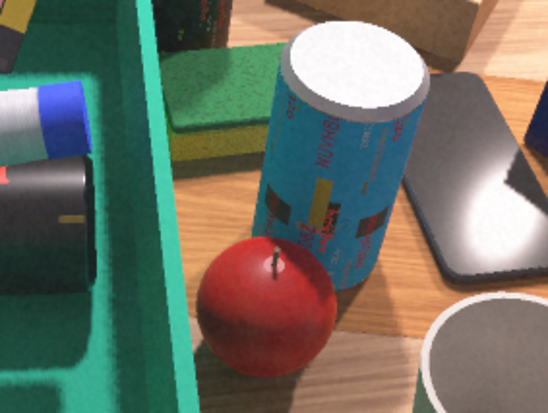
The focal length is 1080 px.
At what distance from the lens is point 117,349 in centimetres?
49.8

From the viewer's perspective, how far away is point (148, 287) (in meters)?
0.460

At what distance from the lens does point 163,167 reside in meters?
0.417

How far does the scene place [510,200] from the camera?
1.938 ft

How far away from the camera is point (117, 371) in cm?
49.0

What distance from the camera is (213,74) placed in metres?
0.603
